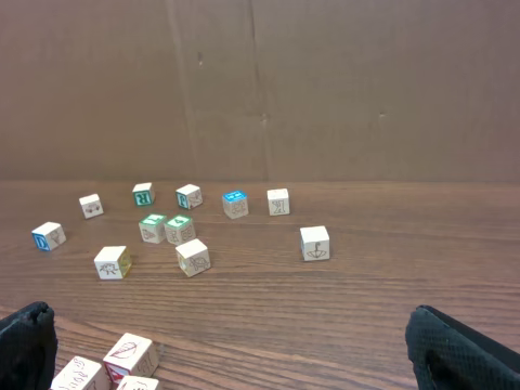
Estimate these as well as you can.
How far off is the white cube @ (313,234) from the hand's fingertips in inches? A rough figure will do. -> My estimate: 13 inches.
